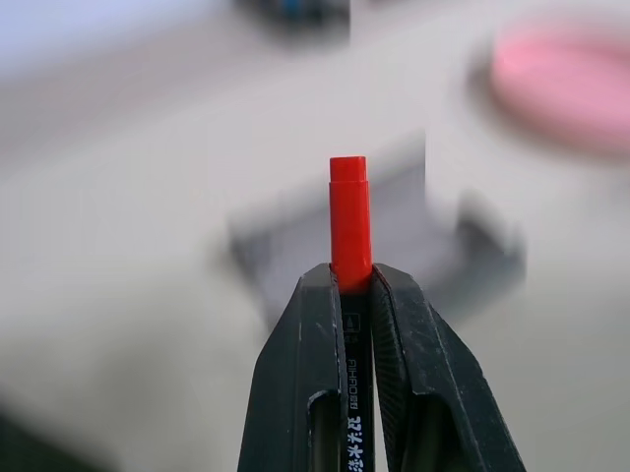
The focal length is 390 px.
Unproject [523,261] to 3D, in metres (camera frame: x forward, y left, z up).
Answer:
(0.265, -0.140, -0.015)

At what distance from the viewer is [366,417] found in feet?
0.279

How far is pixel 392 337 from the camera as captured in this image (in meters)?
0.068

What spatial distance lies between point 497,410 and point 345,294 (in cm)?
4.2

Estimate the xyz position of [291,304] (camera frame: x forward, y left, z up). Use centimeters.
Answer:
(7.9, 0.6, -1.3)

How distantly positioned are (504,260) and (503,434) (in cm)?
23.5

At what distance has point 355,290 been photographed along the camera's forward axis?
0.092 m

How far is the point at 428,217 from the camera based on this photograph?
0.291 metres

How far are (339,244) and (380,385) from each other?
0.036m

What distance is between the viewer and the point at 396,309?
2.88 inches

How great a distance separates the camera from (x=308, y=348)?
6.4 centimetres

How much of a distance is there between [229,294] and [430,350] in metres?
0.206

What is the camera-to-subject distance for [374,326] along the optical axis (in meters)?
0.083

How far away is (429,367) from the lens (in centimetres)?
6.1

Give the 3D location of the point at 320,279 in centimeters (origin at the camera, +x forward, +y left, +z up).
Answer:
(8.9, 0.0, -0.9)

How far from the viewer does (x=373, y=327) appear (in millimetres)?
84

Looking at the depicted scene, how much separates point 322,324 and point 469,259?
223mm
